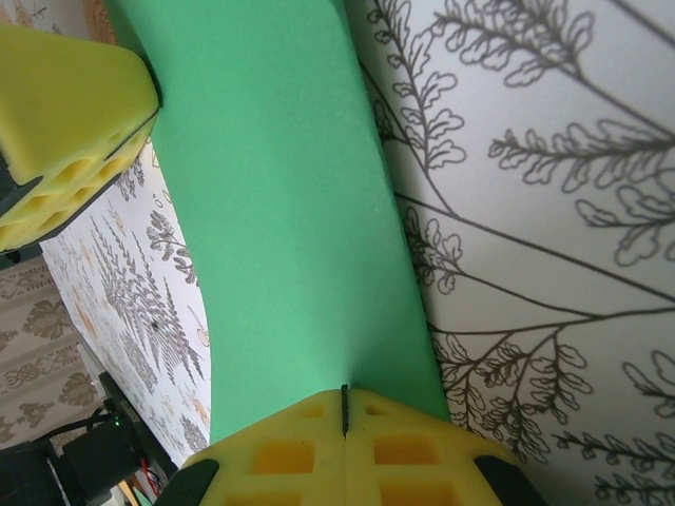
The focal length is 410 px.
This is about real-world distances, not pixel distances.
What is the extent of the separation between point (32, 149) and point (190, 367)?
13.0 centimetres

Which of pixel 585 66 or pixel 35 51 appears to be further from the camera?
pixel 35 51

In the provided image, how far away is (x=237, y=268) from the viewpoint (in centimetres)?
11.3

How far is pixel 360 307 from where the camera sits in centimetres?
8.0

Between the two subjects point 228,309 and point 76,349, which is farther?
point 76,349

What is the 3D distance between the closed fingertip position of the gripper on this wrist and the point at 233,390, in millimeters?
70

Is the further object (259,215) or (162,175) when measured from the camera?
(162,175)

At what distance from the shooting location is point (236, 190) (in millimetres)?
99

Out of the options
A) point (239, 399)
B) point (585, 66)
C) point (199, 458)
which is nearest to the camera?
point (585, 66)

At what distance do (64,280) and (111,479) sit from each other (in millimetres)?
217

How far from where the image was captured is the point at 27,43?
85 millimetres

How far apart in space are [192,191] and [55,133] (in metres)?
0.036

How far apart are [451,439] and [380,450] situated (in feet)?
0.039

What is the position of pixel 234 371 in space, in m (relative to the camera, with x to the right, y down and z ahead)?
(-0.036, 0.041, 0.141)

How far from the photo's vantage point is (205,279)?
132mm

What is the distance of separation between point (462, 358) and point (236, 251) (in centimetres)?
6.7

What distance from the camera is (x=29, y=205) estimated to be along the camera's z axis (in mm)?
100

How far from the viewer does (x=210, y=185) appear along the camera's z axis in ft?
0.352

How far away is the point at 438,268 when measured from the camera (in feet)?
0.203

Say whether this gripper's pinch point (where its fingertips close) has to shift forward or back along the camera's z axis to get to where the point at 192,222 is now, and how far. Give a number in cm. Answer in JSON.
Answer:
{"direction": "forward", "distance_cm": 3.0}

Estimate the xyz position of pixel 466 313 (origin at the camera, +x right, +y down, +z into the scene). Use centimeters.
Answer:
(1.9, 0.9, 6.1)

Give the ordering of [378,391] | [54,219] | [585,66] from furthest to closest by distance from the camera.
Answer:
[54,219], [378,391], [585,66]

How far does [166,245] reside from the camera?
15.1 centimetres

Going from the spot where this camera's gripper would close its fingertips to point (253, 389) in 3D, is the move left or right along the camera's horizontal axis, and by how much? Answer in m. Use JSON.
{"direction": "left", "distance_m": 0.030}

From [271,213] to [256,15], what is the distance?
3.8cm

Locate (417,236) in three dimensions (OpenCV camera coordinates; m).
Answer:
(0.012, -0.002, 0.063)

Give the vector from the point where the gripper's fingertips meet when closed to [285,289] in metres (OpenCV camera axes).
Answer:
(-0.014, -0.027, 0.005)
